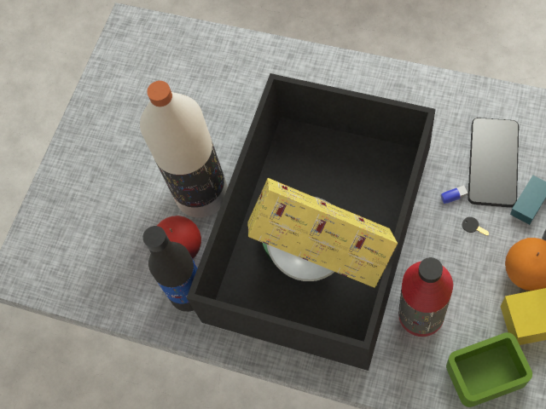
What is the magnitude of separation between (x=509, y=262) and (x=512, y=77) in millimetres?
1124

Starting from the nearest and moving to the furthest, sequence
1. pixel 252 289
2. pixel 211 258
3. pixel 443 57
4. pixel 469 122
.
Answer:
pixel 211 258, pixel 252 289, pixel 469 122, pixel 443 57

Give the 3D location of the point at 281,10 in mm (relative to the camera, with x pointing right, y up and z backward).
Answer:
(23, 551, -2371)

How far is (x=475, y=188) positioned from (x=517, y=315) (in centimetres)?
22.4

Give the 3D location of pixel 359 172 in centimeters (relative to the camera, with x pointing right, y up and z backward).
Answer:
(13.9, 5.1, -134.1)

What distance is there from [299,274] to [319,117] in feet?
0.902

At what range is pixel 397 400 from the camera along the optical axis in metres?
1.190

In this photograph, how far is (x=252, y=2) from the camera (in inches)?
94.19

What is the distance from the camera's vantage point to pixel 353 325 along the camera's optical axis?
4.062ft

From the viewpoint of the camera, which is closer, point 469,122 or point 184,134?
point 184,134

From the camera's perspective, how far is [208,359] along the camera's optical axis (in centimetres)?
124.3

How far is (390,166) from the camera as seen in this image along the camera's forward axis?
4.397 feet

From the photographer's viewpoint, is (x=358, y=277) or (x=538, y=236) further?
(x=538, y=236)

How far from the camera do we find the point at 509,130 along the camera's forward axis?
1.339 meters

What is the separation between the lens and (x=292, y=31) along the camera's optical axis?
7.667 feet

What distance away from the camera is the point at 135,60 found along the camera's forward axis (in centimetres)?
148.0

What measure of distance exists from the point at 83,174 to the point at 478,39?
4.247 feet
